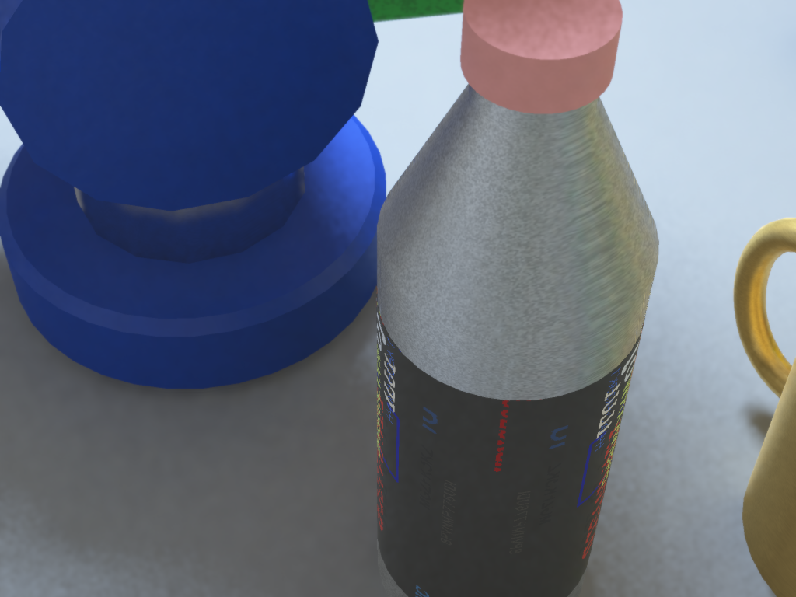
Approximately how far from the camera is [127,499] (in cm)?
41.8

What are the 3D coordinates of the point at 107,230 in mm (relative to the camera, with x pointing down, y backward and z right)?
(-22, -437, -94)

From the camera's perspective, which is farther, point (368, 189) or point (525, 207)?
point (368, 189)

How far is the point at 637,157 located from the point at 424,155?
0.254 m

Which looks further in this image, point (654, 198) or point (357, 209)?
point (654, 198)

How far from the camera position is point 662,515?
16.38 inches

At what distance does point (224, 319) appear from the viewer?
1.384 feet

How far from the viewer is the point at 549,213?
10.54 inches

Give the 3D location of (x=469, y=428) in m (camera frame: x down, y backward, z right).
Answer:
(0.030, -0.305, 0.016)

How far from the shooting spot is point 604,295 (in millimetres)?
280

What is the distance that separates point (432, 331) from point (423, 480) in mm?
58

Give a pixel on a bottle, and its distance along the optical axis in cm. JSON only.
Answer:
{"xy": [509, 312], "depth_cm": 27.7}

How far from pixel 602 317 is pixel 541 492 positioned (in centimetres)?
6.1

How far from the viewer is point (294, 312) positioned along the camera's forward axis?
0.430 m

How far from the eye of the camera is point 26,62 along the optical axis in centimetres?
34.1

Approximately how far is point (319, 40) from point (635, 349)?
123 mm

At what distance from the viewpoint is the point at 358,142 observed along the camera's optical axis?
47.4 centimetres

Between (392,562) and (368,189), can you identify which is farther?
(368,189)
